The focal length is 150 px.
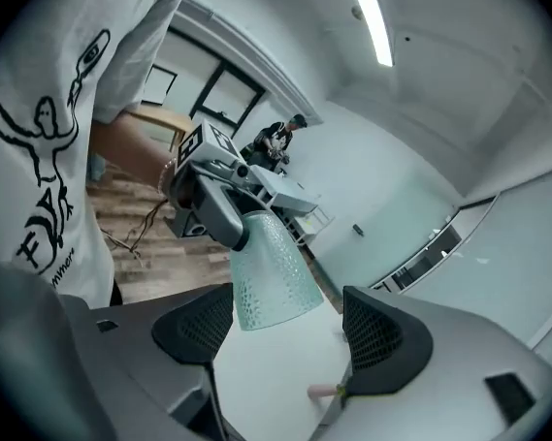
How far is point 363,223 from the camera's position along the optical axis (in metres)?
2.04

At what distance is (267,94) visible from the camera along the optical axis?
2.15 metres

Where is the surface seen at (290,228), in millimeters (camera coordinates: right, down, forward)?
(280, 152, 2820)

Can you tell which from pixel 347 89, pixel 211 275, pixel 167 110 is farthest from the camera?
pixel 347 89

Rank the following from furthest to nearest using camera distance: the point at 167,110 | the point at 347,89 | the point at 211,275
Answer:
the point at 347,89
the point at 167,110
the point at 211,275

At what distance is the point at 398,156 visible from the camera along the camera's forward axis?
1.71 m

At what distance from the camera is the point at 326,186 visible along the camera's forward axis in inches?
96.29

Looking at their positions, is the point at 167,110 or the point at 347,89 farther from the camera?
the point at 347,89

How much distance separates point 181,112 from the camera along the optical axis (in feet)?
6.07

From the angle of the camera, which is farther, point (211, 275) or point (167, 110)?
point (167, 110)

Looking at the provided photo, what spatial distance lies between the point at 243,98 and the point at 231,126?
574 mm

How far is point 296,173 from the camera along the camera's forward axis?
283.6cm

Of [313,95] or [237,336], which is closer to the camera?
[237,336]

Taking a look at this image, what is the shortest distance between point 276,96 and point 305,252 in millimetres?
2914

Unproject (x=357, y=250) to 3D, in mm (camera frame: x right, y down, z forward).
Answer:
(1262, 478, 2079)

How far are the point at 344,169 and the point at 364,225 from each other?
99.2 cm

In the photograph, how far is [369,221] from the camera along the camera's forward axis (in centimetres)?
199.0

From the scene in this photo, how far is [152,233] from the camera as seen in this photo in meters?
1.18

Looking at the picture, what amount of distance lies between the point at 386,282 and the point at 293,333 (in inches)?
89.86

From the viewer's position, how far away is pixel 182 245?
1316 millimetres

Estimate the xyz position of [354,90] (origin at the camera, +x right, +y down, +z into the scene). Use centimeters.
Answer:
(153.4, -257.2, 207.1)

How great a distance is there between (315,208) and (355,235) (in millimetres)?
822

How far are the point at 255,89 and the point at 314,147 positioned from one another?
1575 millimetres
